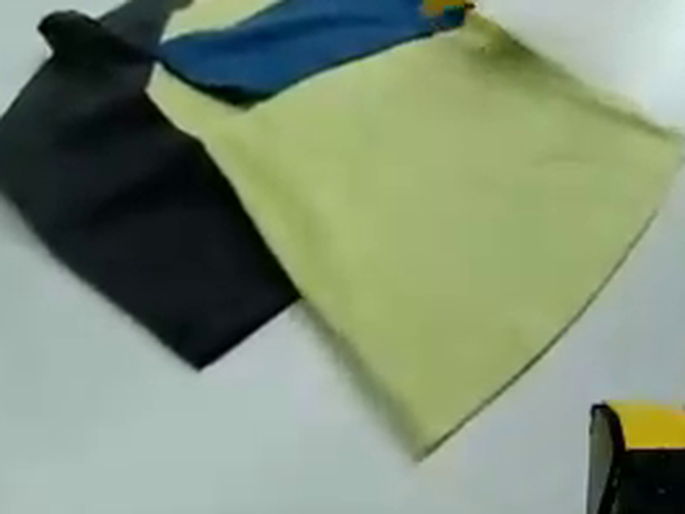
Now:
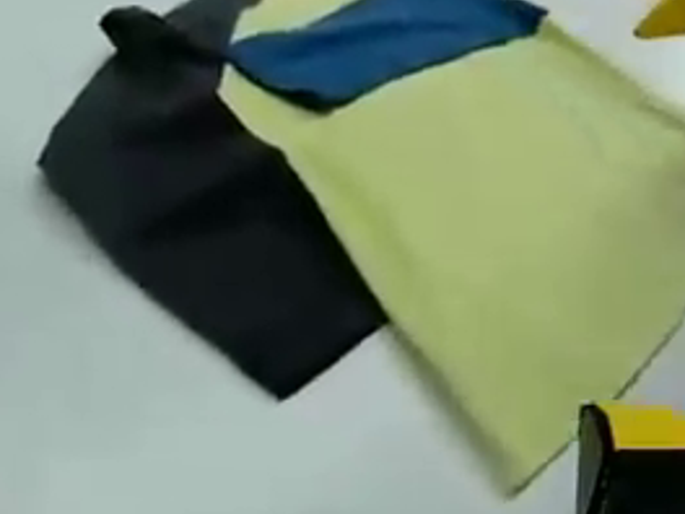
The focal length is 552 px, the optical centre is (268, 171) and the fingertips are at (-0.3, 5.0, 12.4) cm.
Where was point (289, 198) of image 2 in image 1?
[209, 186]
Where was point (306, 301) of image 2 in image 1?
[224, 282]
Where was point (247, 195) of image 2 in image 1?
[171, 185]
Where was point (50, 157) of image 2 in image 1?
out of view
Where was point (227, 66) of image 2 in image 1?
[156, 64]
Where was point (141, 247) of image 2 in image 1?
[76, 237]
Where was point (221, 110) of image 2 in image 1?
[148, 106]
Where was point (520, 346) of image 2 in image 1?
[432, 320]
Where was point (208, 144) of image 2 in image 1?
[136, 138]
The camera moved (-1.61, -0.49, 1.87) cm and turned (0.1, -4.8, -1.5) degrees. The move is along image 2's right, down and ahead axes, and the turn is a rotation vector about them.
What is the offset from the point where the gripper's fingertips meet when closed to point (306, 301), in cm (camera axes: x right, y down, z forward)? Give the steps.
In image 1: (224, 282)
Lens distortion: small
Without the rotation = (224, 282) rotated by (-0.1, 4.8, 1.5) degrees = (267, 282)
Disparity in x = 267 - 306 = -39 px
Pixels from centre = 267 - 268 = -1 px
Depth = (focal length * move right - pixels from centre * move ahead) / disparity = (552 * (-1.61) - (-1) * 1.87) / (-39) = (-888.72 - (-1.87)) / (-39) = -886.85 / (-39) = 22.7 cm
Right of the camera: about 1.6 cm
Down from the camera: about 5.5 cm
From the fingertips = (right, down, depth) - fingertips = (1.6, 5.5, 22.7) - (-0.3, 5.0, 12.4) = (1.9, 0.5, 10.3) cm
Between the fingers? no
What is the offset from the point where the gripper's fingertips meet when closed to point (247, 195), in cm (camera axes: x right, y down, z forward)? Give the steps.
In image 1: (171, 185)
Lens distortion: small
Without the rotation = (171, 185) rotated by (-0.1, 4.8, 1.5) degrees = (218, 184)
Disparity in x = 218 - 247 = -29 px
Pixels from centre = 218 - 268 = -50 px
Depth = (focal length * move right - pixels from centre * move ahead) / disparity = (552 * (-1.61) - (-50) * 1.87) / (-29) = (-888.72 - (-93.5)) / (-29) = -795.22 / (-29) = 27.4 cm
Right of the camera = (x - centre x) * depth / focal length = (247 - 268) * 27.4 / 552 = -1.0 cm
Down from the camera = (y - centre y) * depth / focal length = (195 - 171) * 27.4 / 552 = 1.2 cm
From the fingertips = (right, down, depth) - fingertips = (-1.0, 1.2, 27.4) - (-0.3, 5.0, 12.4) = (-0.7, -3.8, 15.0) cm
Between the fingers? no
